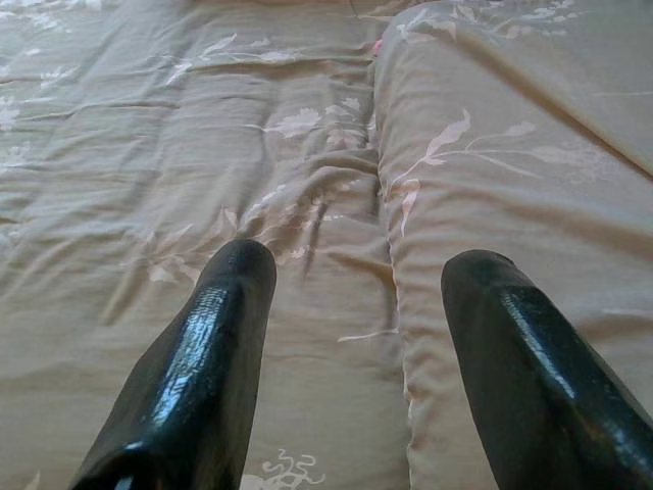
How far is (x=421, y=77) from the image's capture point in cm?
45.9

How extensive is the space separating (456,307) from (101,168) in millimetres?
556

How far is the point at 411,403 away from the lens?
0.992ft

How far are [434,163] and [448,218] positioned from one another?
0.068 metres

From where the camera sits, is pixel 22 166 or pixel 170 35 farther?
pixel 170 35

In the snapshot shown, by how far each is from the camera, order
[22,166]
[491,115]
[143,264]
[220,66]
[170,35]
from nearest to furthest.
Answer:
1. [491,115]
2. [143,264]
3. [22,166]
4. [220,66]
5. [170,35]

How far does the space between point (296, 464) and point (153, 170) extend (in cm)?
39.2

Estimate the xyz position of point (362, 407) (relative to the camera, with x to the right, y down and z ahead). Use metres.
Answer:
(0.028, 0.142, 0.359)

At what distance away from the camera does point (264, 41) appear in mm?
681

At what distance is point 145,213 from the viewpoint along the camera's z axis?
1.592 feet

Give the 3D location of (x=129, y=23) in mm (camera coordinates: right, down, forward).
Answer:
(-360, -396, 720)

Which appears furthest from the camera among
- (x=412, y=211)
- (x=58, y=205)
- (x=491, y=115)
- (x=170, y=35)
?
(x=170, y=35)

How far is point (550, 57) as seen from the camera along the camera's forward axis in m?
0.437

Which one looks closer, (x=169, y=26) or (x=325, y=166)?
(x=325, y=166)

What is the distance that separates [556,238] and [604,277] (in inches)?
1.67

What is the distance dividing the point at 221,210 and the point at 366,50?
0.370 metres

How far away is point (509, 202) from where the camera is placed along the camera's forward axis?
335 millimetres

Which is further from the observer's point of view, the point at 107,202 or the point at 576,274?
the point at 107,202

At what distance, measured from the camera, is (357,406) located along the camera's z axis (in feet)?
1.180

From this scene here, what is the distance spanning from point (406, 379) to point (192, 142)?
0.422m

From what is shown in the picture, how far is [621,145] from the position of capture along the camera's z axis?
0.356 metres

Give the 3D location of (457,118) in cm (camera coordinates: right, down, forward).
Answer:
(12.7, -12.8, 41.0)

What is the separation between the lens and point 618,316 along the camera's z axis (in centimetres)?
26.2
